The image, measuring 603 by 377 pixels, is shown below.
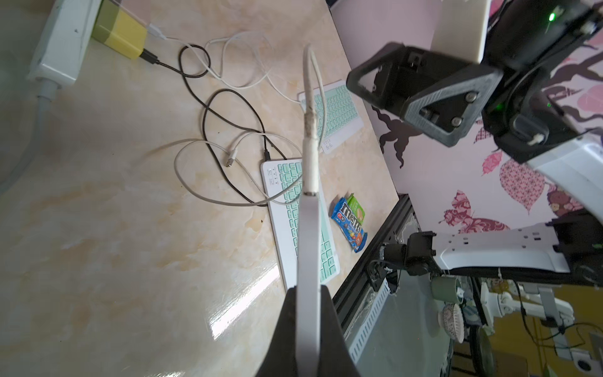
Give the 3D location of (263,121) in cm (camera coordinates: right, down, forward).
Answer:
(-8.0, -10.8, 41.3)

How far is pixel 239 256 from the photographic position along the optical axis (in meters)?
0.327

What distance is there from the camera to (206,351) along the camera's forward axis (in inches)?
10.62

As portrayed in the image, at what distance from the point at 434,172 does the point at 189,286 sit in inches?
30.95

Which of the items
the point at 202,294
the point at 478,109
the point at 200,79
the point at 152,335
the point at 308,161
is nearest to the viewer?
the point at 308,161

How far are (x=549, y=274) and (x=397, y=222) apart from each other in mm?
363

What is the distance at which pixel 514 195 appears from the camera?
63.4 centimetres

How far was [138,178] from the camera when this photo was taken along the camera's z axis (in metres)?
0.260

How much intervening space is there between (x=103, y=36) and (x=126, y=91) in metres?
0.057

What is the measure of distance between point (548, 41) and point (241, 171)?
398mm

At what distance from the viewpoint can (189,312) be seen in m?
0.265

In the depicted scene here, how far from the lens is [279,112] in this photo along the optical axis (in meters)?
0.449

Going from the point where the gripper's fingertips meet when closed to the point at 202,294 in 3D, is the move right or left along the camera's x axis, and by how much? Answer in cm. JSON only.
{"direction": "left", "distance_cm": 13.5}

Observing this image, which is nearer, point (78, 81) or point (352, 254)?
point (78, 81)

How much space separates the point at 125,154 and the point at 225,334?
255mm

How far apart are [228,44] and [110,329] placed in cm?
42.5

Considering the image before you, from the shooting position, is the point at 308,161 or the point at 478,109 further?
the point at 478,109

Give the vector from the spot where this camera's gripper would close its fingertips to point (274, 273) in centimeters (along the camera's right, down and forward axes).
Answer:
(-5.1, 9.8, 26.6)

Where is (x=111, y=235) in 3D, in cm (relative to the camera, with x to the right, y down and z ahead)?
(-21.2, 5.7, 23.2)

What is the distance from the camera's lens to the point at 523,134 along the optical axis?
0.243 m

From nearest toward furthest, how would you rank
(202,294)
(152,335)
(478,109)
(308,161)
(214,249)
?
(308,161), (478,109), (152,335), (202,294), (214,249)

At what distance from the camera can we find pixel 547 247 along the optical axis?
34.3 centimetres

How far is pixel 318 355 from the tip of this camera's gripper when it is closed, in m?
0.038

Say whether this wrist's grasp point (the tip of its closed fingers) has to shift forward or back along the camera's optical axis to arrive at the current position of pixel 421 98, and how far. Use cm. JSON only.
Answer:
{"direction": "forward", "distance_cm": 7.0}

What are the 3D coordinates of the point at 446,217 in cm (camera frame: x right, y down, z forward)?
(51.7, 12.5, 76.4)

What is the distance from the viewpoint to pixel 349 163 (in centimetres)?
58.9
